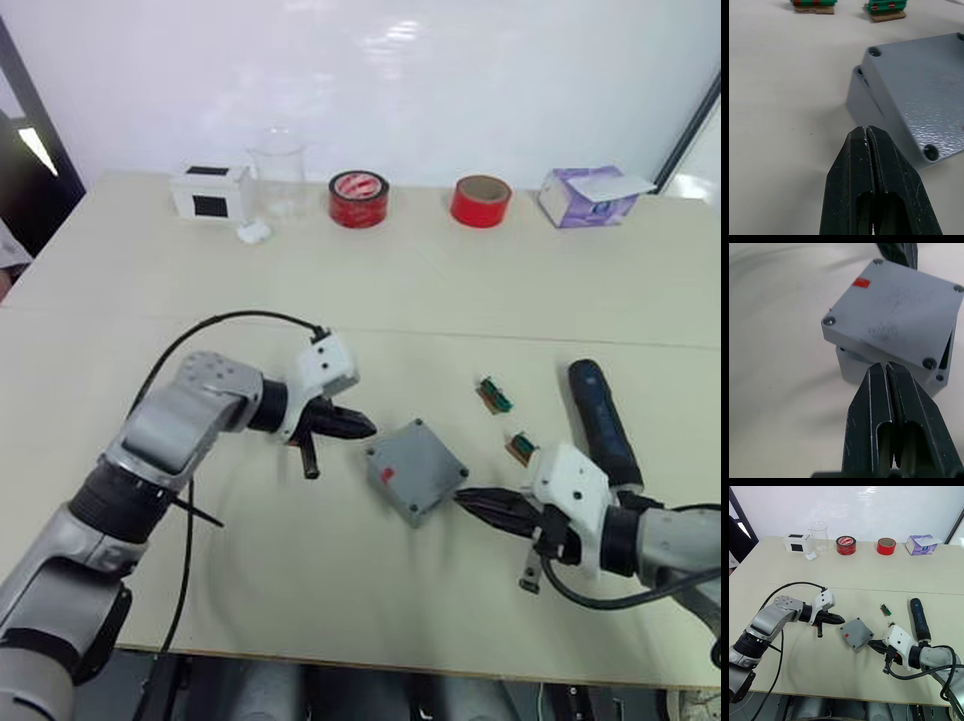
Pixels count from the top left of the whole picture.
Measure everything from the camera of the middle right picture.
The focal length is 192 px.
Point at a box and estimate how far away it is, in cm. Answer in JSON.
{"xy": [934, 372], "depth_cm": 9.4}
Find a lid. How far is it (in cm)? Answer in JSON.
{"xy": [895, 316], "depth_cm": 11.0}
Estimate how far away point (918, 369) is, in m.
0.095
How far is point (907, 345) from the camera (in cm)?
10.0
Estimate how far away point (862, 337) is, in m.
0.102
